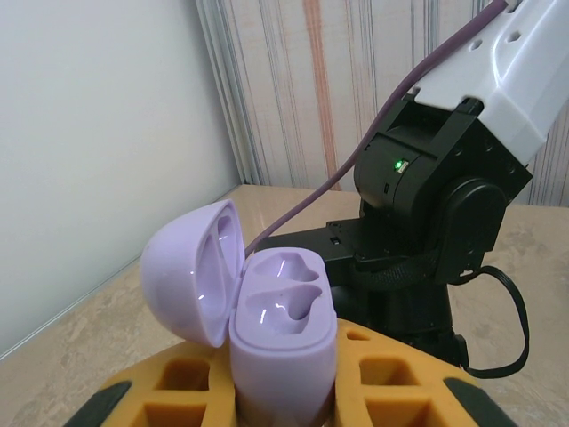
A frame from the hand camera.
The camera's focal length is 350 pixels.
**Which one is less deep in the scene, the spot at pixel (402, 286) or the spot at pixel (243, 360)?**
the spot at pixel (243, 360)

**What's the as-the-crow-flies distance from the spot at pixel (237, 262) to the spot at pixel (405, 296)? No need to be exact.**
155 millimeters

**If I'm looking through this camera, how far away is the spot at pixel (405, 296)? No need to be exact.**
210 millimeters

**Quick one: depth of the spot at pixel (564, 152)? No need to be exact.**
594 millimeters

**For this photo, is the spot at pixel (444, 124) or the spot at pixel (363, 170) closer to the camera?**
the spot at pixel (444, 124)

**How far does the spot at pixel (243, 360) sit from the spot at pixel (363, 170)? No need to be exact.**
181 millimeters

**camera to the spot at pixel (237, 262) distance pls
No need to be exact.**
87 millimeters

